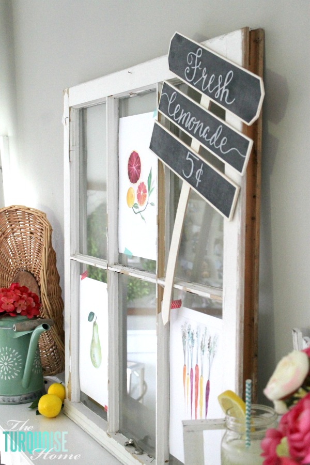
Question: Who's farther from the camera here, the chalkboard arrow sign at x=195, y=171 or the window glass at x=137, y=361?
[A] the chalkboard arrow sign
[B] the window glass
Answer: B

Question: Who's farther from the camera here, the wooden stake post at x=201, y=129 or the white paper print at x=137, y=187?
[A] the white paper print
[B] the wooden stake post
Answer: A

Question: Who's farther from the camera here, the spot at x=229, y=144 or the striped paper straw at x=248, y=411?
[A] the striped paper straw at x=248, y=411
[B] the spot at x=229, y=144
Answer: B

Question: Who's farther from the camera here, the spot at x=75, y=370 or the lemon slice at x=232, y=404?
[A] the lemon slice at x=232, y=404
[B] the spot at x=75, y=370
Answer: B

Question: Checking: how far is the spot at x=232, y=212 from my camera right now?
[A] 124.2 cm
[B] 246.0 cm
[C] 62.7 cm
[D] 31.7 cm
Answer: A

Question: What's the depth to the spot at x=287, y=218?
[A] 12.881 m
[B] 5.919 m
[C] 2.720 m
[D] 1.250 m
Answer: D

